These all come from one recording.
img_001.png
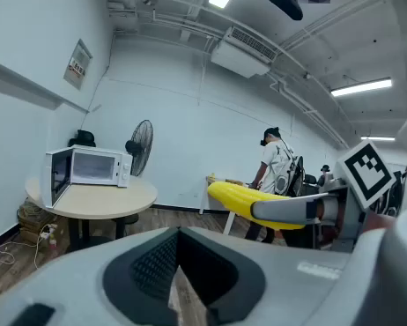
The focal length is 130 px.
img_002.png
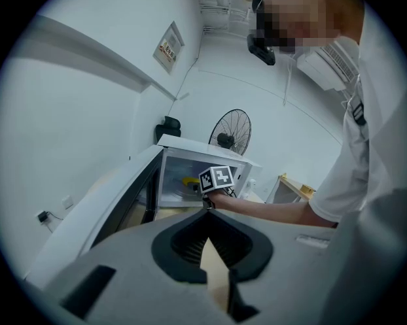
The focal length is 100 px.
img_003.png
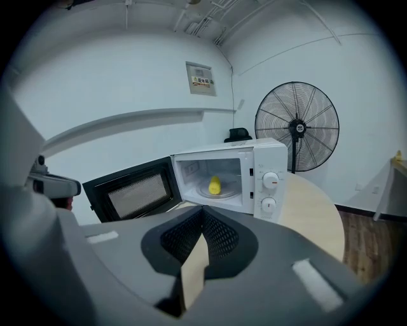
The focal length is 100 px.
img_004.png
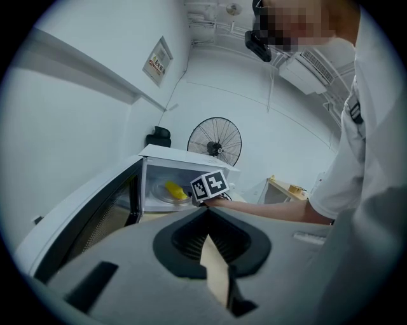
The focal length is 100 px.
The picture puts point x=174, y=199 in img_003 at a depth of 1.4ft.
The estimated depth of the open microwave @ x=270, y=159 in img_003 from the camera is 0.7ft.
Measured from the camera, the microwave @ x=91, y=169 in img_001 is 2.5ft away.
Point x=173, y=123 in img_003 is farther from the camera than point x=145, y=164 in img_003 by 2.7ft.
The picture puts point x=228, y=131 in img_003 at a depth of 4.9ft.
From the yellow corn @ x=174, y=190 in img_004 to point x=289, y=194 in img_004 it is 5.2ft.
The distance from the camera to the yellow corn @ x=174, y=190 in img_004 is 1.4ft.
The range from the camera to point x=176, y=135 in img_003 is 4.0ft.
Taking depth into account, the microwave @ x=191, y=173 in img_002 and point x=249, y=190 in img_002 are 1.2ft apart.
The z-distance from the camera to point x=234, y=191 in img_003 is 1.3ft.
